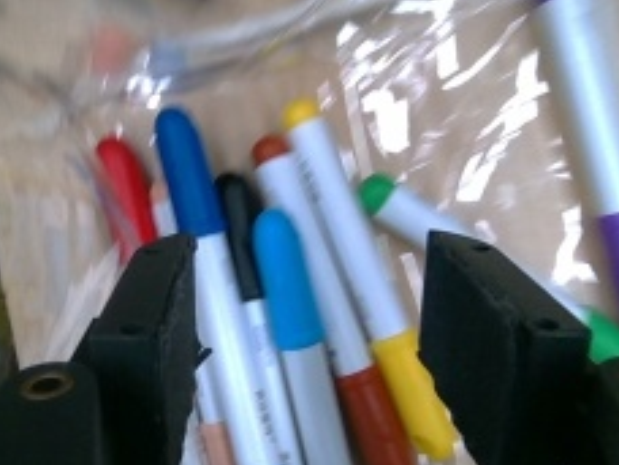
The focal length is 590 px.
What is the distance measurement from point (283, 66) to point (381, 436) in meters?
0.138

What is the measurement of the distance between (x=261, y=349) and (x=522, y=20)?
6.15 inches

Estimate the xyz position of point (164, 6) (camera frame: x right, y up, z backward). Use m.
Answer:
(-0.056, 0.087, -0.224)

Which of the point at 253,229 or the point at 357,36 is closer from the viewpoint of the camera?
the point at 253,229

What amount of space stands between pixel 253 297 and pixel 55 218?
0.082 meters

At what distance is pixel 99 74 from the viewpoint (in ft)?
0.714

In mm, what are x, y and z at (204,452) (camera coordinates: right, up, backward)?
(-37, -78, -207)

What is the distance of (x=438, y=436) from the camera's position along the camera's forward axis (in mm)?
204

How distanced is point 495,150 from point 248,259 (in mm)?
101

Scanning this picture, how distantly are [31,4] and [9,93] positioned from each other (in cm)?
3.6

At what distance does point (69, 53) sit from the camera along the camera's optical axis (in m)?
0.219

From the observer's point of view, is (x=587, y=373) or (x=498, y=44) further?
(x=498, y=44)

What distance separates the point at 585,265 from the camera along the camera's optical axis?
8.94 inches

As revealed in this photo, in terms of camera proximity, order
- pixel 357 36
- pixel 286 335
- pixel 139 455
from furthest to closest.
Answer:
pixel 357 36, pixel 286 335, pixel 139 455

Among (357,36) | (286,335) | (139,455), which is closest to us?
(139,455)

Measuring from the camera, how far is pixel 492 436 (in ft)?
0.253

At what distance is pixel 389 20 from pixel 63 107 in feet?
0.419

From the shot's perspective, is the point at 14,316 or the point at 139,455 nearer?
the point at 139,455

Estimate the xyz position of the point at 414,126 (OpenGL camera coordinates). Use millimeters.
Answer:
(39, 40, -226)

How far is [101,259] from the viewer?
0.711 ft

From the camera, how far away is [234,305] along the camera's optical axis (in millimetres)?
204

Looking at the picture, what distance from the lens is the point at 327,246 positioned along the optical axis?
20.9 centimetres

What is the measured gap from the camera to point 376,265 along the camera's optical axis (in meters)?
0.209
